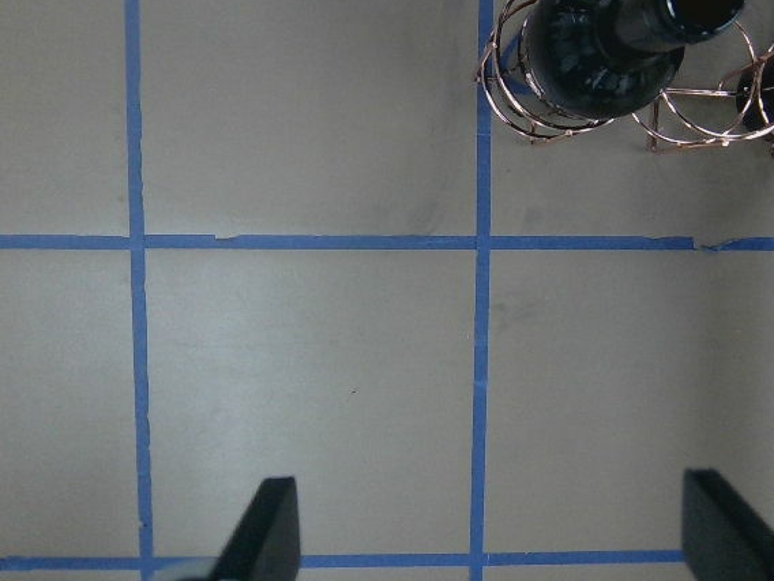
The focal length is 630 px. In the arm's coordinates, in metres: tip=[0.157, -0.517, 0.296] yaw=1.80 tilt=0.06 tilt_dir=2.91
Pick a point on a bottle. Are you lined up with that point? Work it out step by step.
Bottle: at (607, 32)
Spot straight below the gripper: (446, 319)
Error right in the image ≈ 0.057 m
Error up in the image ≈ 0.141 m
Image right, in the arm's axes = (cos(yaw), sin(yaw)) = (cos(1.80), sin(1.80)) = (-0.227, 0.974)
Image up, in the arm's axes = (-sin(yaw), cos(yaw)) = (-0.974, -0.227)
Move = error right * image right + error up * image up = 0.057 * (-0.227, 0.974) + 0.141 * (-0.974, -0.227) = (-0.150, 0.024) m
Goal = tip + move = (0.157, -0.517) + (-0.150, 0.024) = (0.007, -0.493) m
Distance to move = sqrt((-0.150)^2 + 0.024^2) = 0.152 m
Lined up (within 0.02 m)? 0.152 >= 0.02, so no
